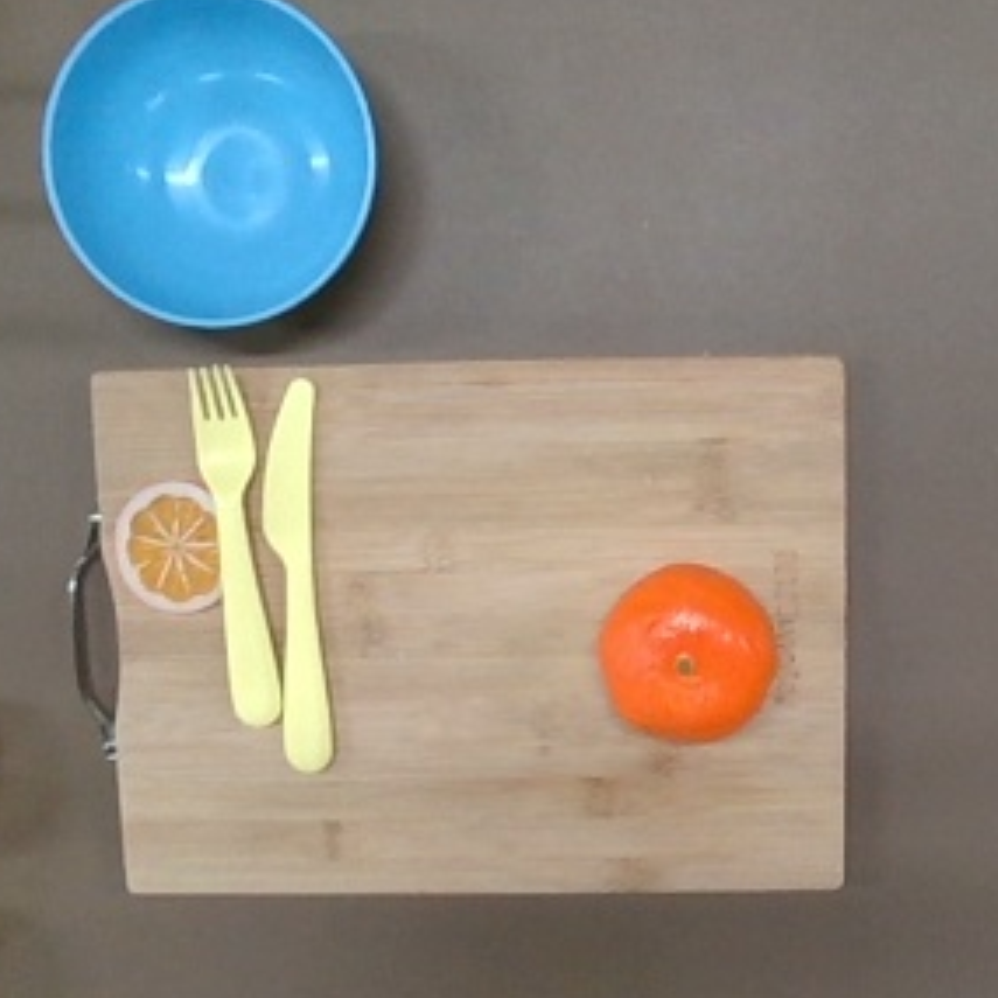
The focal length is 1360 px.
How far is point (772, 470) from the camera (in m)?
0.588
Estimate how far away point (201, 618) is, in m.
0.602
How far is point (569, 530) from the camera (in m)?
0.594
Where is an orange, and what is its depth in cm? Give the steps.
Position in the image: (684, 646)
Endpoints: (600, 653), (775, 653)
Size in the image = 775 − 600 = 175 px
Physical size ≈ 7.1 cm
Distance = focal length × physical size ÷ size in the image = 1360 × 7.1 ÷ 175 = 55.2 cm
